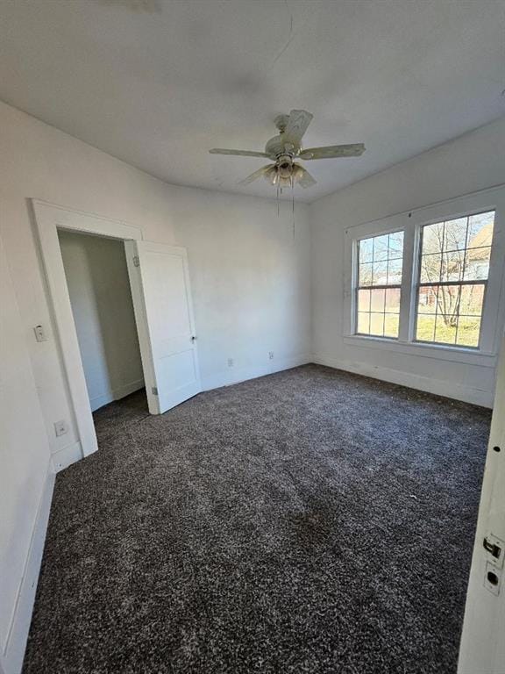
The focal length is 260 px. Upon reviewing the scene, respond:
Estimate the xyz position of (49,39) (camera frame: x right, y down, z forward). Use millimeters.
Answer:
(-1144, -1678, 1448)

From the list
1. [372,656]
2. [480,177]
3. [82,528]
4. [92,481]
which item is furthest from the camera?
[480,177]

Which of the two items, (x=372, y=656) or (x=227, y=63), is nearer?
(x=372, y=656)

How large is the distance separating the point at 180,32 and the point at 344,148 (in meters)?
1.19

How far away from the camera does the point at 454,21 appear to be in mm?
1466

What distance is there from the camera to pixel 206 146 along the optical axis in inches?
100.0

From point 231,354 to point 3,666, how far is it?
331 centimetres

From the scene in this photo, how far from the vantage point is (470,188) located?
2.72 m

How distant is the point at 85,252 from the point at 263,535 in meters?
3.74

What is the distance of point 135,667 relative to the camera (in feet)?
3.34

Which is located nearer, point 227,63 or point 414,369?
point 227,63

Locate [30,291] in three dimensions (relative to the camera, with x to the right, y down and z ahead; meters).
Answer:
(-1.75, -0.36, 2.03)

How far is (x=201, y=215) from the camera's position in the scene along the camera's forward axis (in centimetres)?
359

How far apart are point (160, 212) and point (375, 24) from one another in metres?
2.54

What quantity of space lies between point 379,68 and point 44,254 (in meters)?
2.82

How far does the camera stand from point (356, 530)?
5.08 ft

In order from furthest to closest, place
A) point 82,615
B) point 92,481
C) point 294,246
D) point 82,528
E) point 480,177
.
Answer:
1. point 294,246
2. point 480,177
3. point 92,481
4. point 82,528
5. point 82,615

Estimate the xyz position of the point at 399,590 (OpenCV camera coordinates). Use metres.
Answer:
(0.71, 1.22, 1.24)

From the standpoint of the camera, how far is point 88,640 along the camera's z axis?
1110 millimetres

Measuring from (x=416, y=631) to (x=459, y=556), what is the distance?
499 mm

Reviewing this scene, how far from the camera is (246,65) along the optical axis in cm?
168

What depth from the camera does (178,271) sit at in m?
3.33

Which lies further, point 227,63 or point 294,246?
point 294,246
